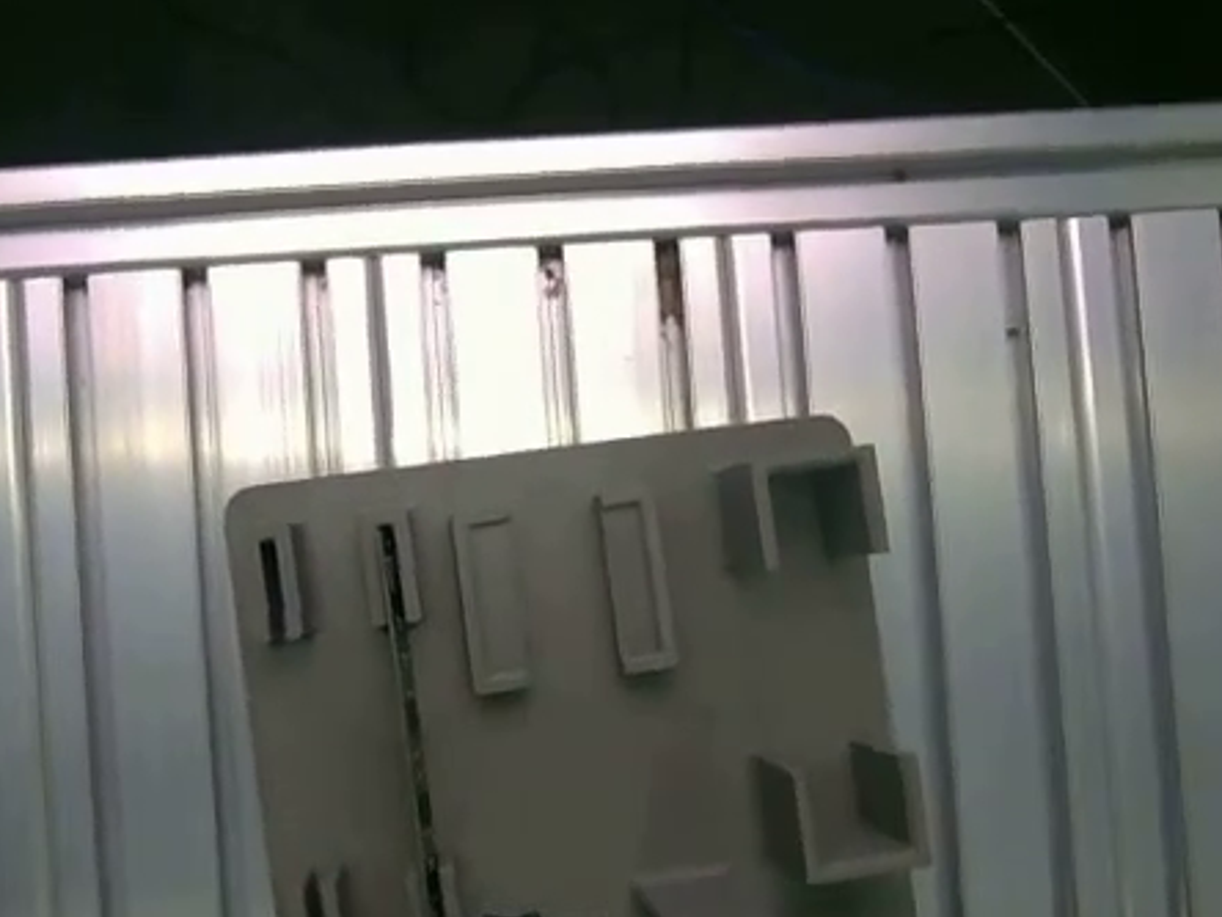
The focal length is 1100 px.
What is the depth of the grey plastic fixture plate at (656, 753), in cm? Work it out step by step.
Physical size: about 20.3 cm
Opposite edges: (264, 811), (886, 733)
Apparent size = sqrt((886 - 264)^2 + (811 - 733)^2) = 627 px
Distance from the camera = focal length * physical size / apparent size = 1100 * 20.3 / 627 = 35.6 cm
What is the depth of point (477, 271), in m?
0.37
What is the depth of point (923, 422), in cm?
37.1
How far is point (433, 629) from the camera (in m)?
0.35
